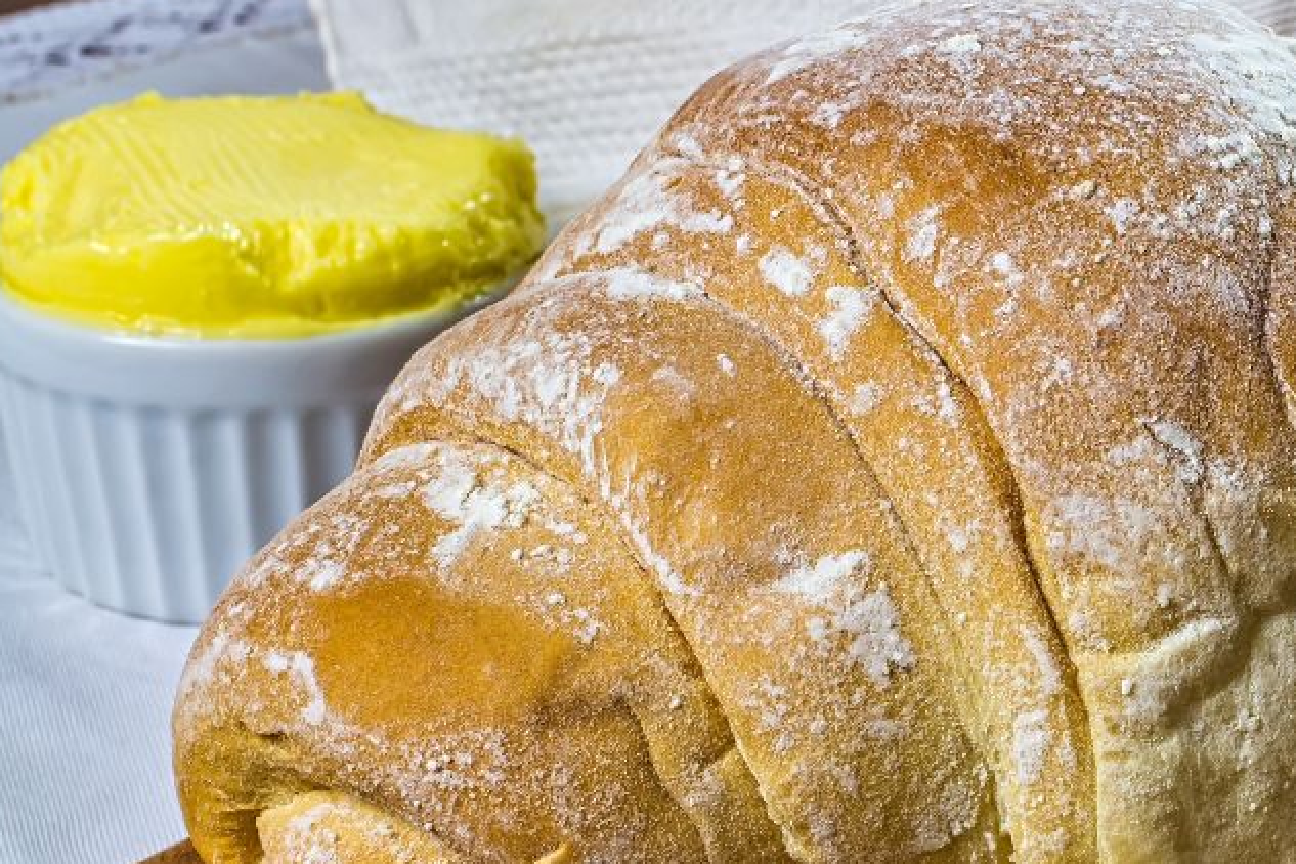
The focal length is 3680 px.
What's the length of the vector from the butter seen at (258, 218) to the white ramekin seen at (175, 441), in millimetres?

The distance is about 35 millimetres.

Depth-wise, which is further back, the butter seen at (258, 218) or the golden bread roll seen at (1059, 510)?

The butter is farther.

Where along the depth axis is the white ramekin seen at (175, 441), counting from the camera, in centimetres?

It's about 52 centimetres away.

